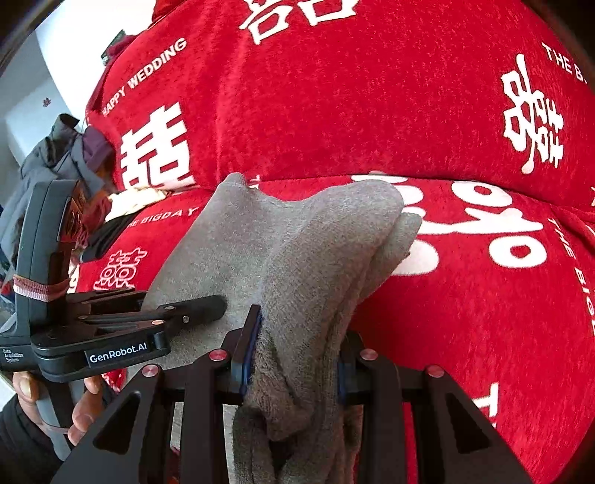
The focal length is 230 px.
Input: Depth to the surface at column 363, row 72, please. Reply in plain English.
Output: Somewhere near 9.9 in.
Input: In this image, which is closer: the surface at column 122, row 244 or the surface at column 443, row 328? Reply in plain English.
Output: The surface at column 443, row 328 sits closer.
Input: What distance is the surface at column 232, row 379 from the camera at? Reply in plain English.
Output: 2.8 in.
Input: Out of the surface at column 158, row 155 and the surface at column 366, row 102, which one is the farther away? Reply in plain English.
Output: Farther: the surface at column 158, row 155
Input: How much distance separates the camera from the surface at column 289, row 350? Reply in plain English.
Output: The camera is 3.7 in from the surface at column 289, row 350.
